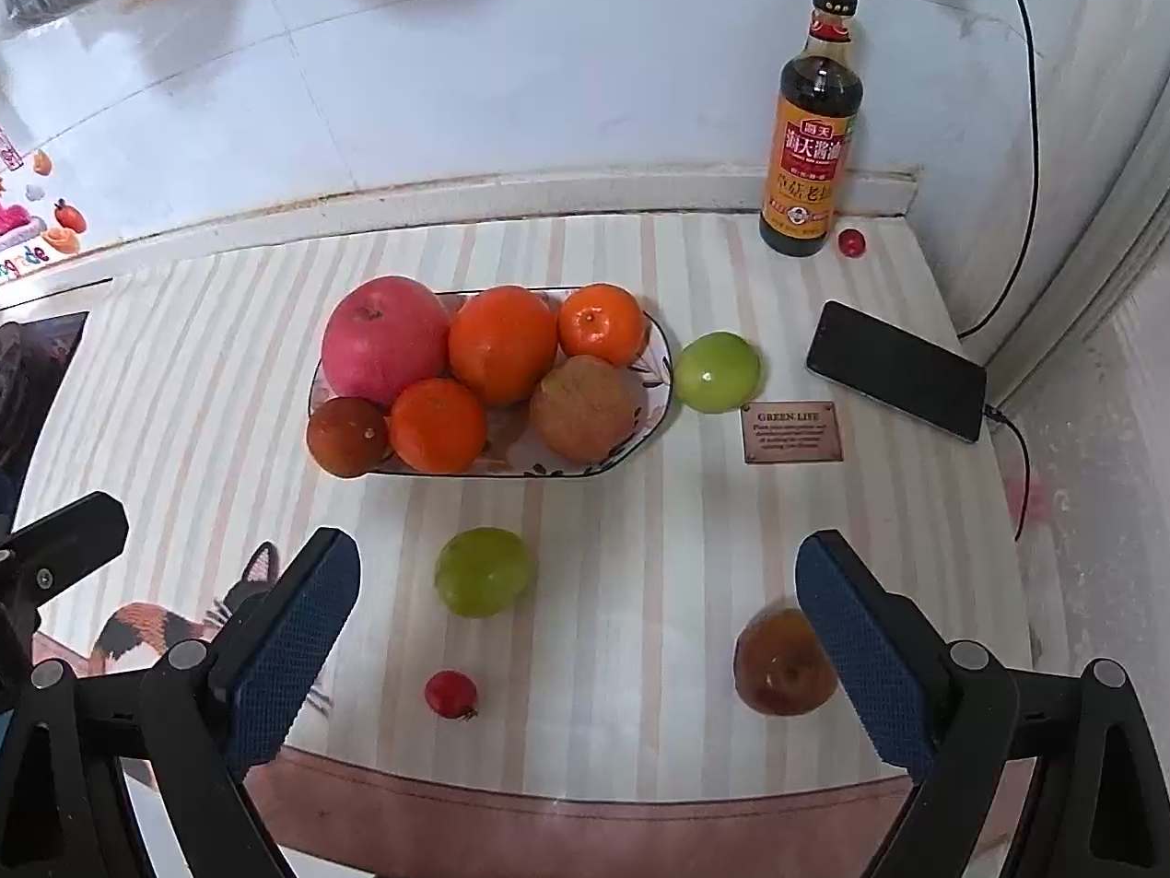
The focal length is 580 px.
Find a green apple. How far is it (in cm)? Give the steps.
Location: (716, 370)
Opposite edges: (672, 372), (765, 372)
Size in pixels = 765 - 672 = 93 px
Actual size ≈ 6.3 cm
Depth = focal length * actual size / size in pixels = 580 * 6.3 / 93 = 39.3 cm
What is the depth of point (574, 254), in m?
0.493
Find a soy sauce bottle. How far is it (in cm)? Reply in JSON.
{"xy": [813, 129], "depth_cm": 36.0}
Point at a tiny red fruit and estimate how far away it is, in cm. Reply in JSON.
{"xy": [852, 241], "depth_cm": 45.5}
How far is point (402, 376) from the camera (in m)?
0.366
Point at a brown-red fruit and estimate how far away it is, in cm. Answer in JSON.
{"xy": [780, 665], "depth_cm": 26.7}
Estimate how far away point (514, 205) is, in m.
0.515
